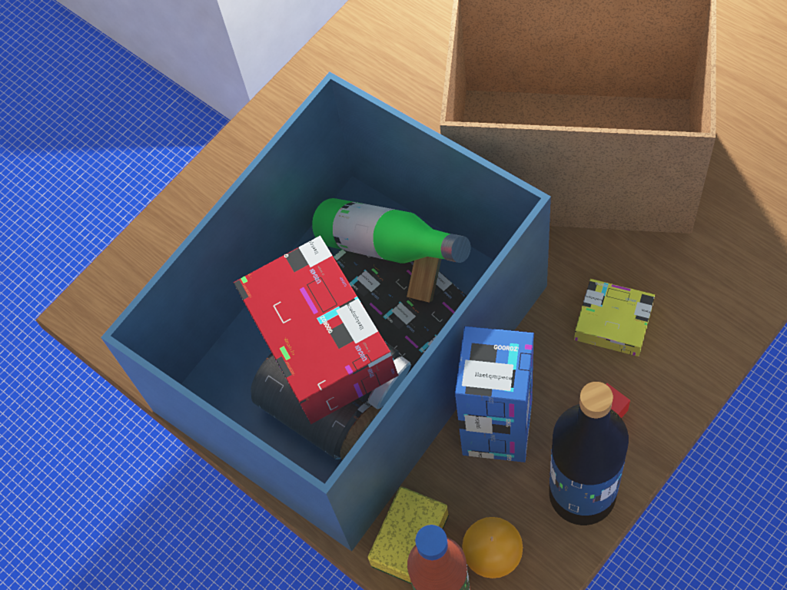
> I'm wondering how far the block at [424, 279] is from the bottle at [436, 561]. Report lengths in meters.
0.40
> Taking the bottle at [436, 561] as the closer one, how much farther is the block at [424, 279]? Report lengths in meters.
0.30
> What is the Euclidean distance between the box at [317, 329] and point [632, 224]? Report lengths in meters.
0.46
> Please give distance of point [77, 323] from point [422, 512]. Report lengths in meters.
0.51
